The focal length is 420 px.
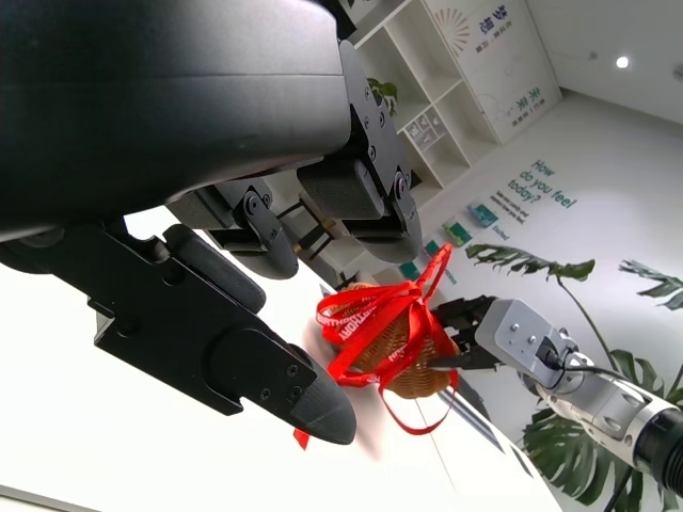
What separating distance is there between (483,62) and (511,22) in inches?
14.97

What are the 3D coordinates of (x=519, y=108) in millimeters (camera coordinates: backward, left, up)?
(-4058, -1659, 1429)

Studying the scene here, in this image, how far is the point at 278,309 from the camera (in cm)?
53.5

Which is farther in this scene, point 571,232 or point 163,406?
point 571,232

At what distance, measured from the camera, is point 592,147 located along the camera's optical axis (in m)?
3.470

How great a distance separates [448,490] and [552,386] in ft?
0.861

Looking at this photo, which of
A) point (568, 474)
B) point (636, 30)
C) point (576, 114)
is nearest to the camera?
point (568, 474)

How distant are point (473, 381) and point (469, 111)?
8.640 ft

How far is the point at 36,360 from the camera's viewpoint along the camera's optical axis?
230mm

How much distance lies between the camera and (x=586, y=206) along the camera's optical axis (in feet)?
10.480

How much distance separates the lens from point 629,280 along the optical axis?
270.6 centimetres

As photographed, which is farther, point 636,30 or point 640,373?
point 636,30

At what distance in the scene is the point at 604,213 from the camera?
3.069 meters

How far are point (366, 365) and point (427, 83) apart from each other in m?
4.046

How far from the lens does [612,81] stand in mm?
3383

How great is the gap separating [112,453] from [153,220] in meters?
0.269

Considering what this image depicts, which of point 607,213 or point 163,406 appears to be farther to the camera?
point 607,213

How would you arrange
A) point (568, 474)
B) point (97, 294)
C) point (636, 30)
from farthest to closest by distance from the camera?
point (636, 30) > point (568, 474) > point (97, 294)

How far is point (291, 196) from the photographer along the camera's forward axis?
4.097m

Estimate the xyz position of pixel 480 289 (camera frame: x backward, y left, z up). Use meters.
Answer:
(-3.329, -1.051, -0.264)

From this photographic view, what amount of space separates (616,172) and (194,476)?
3.729 metres

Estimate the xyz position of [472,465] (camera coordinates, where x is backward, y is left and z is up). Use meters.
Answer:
(-0.744, -0.221, -0.372)

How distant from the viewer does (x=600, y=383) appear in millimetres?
397
